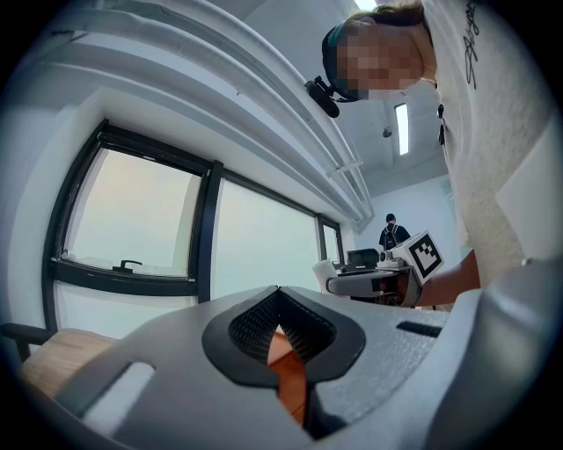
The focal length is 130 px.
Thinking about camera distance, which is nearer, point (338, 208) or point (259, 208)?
point (259, 208)

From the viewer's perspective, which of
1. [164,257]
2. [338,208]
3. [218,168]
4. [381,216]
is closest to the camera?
[164,257]

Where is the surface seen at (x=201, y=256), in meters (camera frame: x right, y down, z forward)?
(-0.481, 0.198, 0.715)

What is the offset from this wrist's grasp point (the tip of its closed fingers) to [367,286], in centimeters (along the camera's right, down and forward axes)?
(11.4, 3.7, 4.8)

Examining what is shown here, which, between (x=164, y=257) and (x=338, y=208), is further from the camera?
(x=338, y=208)

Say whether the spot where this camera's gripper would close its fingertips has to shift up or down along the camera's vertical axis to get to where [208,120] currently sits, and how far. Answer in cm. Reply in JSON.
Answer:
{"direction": "up", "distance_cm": 72.2}

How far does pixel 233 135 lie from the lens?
0.806 meters

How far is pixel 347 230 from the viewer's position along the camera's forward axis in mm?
2603

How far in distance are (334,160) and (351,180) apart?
0.720 metres

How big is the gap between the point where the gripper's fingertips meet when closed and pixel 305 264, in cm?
164.0

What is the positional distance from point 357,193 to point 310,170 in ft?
3.946

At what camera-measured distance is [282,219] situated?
1.543m

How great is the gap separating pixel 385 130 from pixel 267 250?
284.1 centimetres

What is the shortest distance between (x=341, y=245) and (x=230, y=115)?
2734mm

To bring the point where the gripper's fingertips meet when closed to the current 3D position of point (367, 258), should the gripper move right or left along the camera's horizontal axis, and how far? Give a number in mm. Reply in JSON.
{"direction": "right", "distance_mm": 815}

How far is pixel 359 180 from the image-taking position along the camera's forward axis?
5.313ft

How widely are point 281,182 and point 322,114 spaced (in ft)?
2.296

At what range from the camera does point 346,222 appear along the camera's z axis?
2653mm

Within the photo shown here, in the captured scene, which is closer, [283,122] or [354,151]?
[283,122]

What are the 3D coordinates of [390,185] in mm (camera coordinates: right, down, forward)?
(2829, -998, 2814)

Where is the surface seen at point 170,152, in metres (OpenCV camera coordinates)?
(-0.779, -0.499, 0.704)

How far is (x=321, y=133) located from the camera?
2030mm

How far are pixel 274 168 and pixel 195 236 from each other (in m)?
0.801

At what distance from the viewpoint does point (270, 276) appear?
3.953ft

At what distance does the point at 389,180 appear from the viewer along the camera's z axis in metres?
2.841

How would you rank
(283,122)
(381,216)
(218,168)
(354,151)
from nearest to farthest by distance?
(283,122)
(218,168)
(354,151)
(381,216)

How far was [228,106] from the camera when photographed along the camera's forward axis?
0.729m
